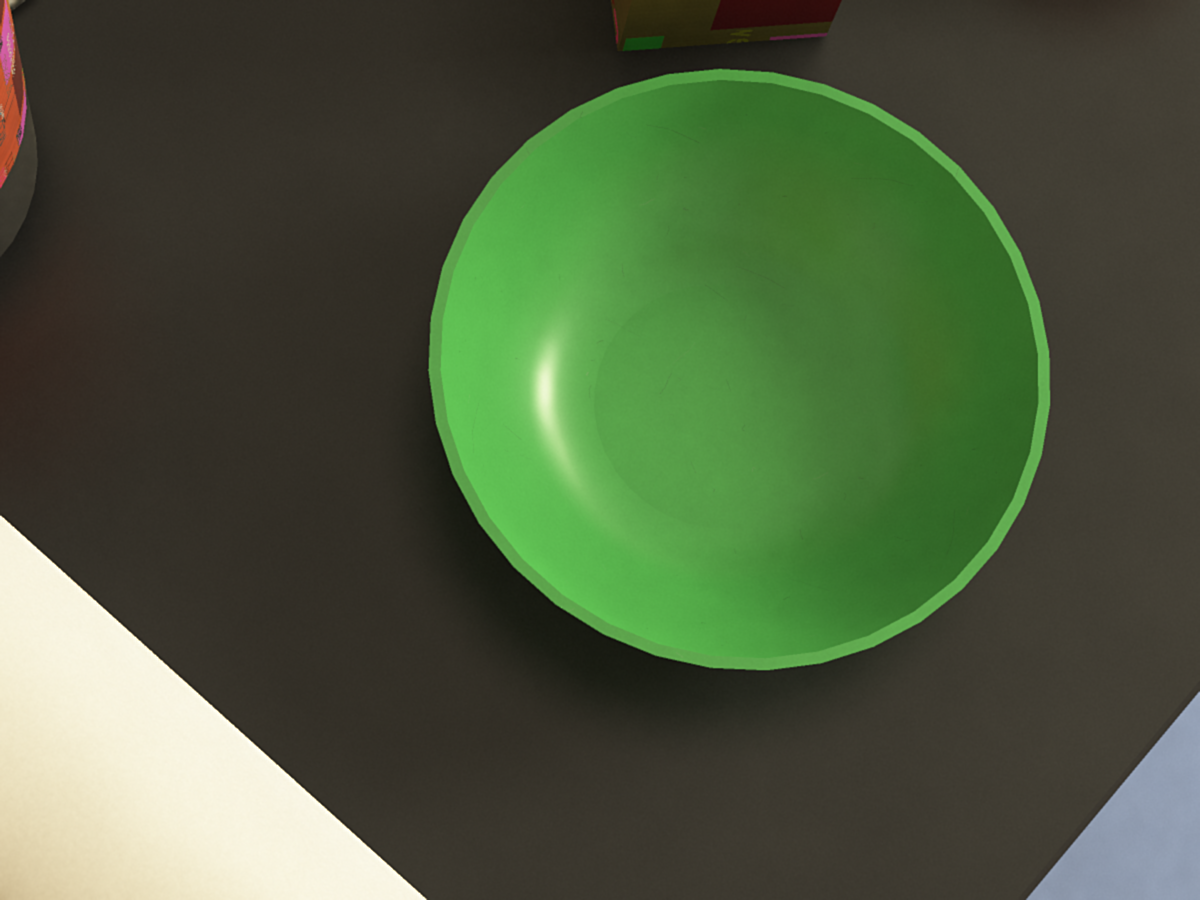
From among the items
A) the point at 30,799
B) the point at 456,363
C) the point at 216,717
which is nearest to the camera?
the point at 30,799

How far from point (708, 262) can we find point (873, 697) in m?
0.125

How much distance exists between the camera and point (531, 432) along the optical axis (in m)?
0.795

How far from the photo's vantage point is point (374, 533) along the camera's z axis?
79.5 cm

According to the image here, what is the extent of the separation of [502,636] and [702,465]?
2.76 inches

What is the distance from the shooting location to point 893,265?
0.812 m

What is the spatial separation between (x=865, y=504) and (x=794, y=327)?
0.053m

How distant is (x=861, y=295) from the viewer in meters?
0.817

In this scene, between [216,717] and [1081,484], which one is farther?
[1081,484]

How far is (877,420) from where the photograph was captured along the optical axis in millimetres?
812

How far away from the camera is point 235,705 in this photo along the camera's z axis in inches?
30.68

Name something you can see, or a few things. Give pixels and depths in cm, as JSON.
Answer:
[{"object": "bowl", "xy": [739, 369], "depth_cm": 81.3}]

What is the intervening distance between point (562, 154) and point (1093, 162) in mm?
157

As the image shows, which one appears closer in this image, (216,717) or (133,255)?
(216,717)

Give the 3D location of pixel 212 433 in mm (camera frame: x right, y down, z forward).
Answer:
(-102, -4, 798)

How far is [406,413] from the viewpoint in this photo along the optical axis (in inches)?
31.68

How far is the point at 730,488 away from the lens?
80.4 centimetres

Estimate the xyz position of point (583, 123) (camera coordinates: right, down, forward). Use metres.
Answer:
(-0.004, -0.084, 0.787)
